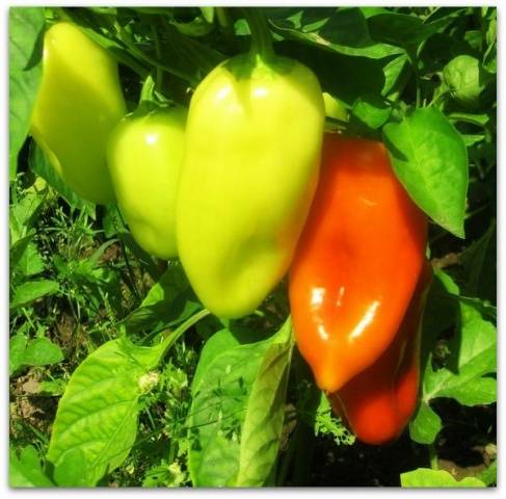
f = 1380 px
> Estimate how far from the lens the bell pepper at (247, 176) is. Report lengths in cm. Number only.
62.4
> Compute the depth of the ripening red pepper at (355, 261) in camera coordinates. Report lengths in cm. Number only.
68.8
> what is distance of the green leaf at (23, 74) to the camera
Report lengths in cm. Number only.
59.9
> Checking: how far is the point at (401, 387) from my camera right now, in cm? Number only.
74.1
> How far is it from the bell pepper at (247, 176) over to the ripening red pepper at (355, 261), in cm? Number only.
9.2
